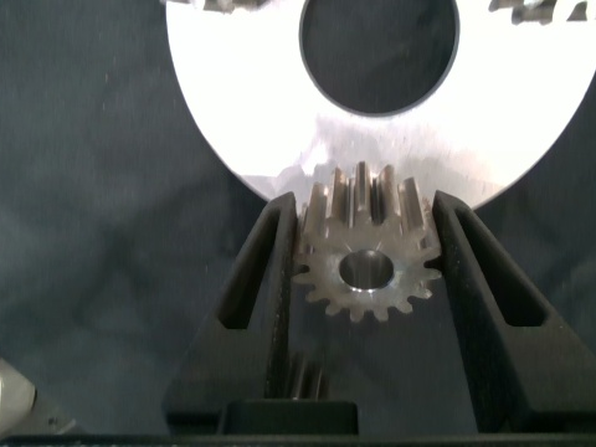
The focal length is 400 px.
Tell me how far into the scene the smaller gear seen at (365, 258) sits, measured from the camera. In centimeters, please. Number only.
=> 11.3
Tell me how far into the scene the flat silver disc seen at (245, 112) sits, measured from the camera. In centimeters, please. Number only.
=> 14.5
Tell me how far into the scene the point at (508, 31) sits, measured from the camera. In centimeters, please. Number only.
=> 12.0
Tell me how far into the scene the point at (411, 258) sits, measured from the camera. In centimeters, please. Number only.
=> 10.4
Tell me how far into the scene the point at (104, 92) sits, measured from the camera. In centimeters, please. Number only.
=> 15.7
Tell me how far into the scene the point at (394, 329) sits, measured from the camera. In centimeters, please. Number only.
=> 18.3
